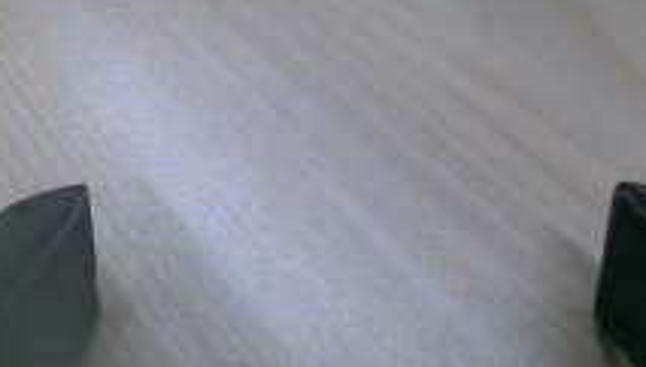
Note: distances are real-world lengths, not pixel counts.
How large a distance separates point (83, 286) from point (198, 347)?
2.3cm

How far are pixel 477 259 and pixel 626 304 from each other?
0.087 ft

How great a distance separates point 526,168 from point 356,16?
4.5 cm

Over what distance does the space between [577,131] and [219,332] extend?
2.89 inches

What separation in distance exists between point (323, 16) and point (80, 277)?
2.93 inches

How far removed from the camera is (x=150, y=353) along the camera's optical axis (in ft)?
0.329

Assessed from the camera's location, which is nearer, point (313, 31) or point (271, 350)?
point (271, 350)

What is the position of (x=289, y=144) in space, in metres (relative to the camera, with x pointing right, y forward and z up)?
(-0.006, 0.119, 0.007)

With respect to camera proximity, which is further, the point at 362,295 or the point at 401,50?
the point at 401,50

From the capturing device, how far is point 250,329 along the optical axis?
10.3cm

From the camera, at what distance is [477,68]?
0.421 feet

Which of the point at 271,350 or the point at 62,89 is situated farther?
the point at 62,89

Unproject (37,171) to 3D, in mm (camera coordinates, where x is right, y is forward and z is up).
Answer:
(-51, 114, 2)

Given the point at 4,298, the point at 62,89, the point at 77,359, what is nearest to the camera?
the point at 4,298

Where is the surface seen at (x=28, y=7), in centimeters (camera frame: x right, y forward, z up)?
(-6.0, 13.2, 3.6)

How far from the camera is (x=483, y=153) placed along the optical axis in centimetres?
12.0

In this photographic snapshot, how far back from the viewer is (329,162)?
117 mm

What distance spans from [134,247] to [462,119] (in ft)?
0.206

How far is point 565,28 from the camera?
13.4 cm

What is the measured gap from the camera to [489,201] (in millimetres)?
115

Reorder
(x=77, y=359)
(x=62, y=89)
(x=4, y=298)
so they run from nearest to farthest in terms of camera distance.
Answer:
(x=4, y=298), (x=77, y=359), (x=62, y=89)

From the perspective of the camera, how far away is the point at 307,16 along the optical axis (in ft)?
0.436

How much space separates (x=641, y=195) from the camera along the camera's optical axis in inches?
3.35
